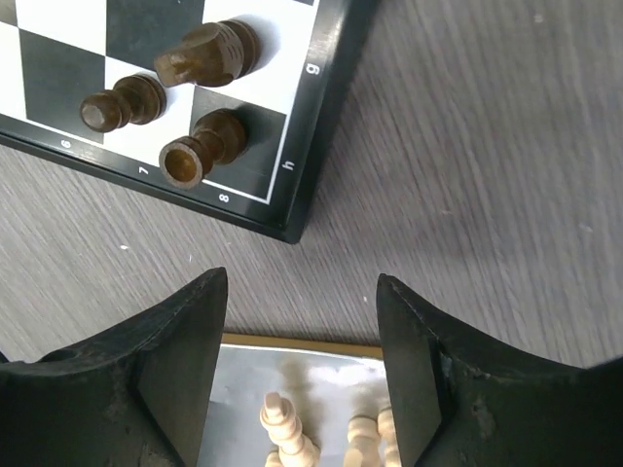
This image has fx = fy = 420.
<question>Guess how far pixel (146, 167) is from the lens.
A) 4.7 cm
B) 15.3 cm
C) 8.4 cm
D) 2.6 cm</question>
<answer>B) 15.3 cm</answer>
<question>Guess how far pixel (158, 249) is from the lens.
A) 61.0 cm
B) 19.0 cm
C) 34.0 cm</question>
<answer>B) 19.0 cm</answer>
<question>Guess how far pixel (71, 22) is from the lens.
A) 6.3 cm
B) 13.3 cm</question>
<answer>B) 13.3 cm</answer>
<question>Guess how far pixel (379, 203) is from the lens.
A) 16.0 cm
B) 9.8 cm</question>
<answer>A) 16.0 cm</answer>
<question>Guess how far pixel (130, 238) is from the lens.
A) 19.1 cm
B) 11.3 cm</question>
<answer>A) 19.1 cm</answer>
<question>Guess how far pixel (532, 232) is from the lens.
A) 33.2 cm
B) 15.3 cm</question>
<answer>B) 15.3 cm</answer>
